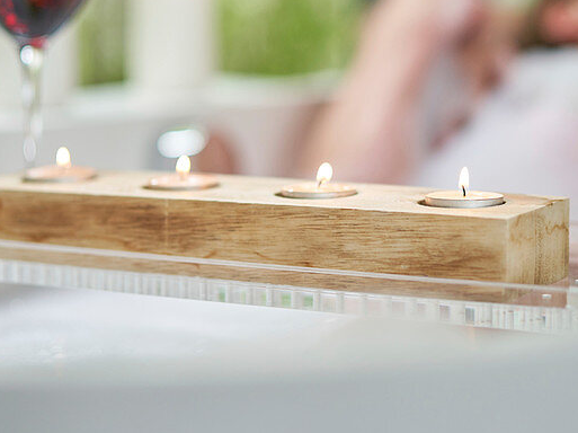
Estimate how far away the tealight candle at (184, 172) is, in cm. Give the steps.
Endpoints: (144, 184), (219, 184)
True span ~ 3.6 cm
Span in the image = 219 - 144 = 75 px
Focal length ~ 1180 px
Depth = focal length * true span / span in the image = 1180 * 3.6 / 75 = 56.6 cm
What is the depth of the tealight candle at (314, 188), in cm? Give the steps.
Endpoints: (276, 194), (357, 190)
True span ~ 3.6 cm
Span in the image = sqrt((357 - 276)**2 + (194 - 190)**2) = 81 px
Depth = focal length * true span / span in the image = 1180 * 3.6 / 81 = 52.4 cm
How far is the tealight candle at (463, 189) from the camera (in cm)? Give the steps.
Endpoints: (418, 200), (506, 200)
True span ~ 3.7 cm
Span in the image = 506 - 418 = 88 px
Depth = focal length * true span / span in the image = 1180 * 3.7 / 88 = 49.6 cm
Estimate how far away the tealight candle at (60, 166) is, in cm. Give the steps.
Endpoints: (22, 175), (97, 175)
True span ~ 3.8 cm
Span in the image = 97 - 22 = 75 px
Depth = focal length * true span / span in the image = 1180 * 3.8 / 75 = 59.8 cm
